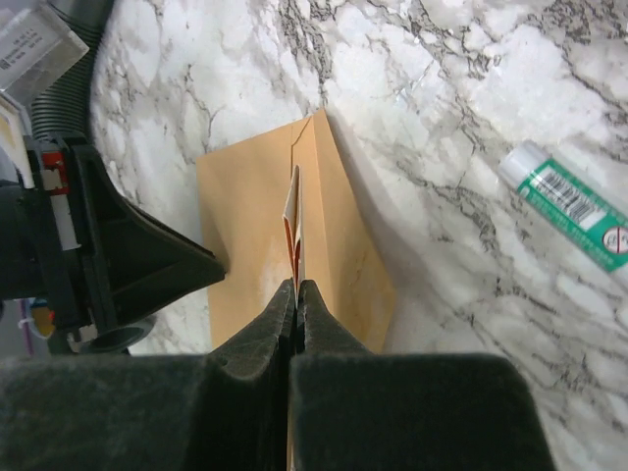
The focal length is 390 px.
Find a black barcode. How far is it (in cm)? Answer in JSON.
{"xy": [574, 203], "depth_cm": 14.9}
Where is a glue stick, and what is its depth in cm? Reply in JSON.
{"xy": [594, 225], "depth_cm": 14.5}
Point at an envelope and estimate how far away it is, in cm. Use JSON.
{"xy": [247, 193], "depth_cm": 26.7}
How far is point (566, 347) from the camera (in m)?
0.17
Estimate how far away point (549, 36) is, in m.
0.17
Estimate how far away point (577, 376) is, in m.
0.16
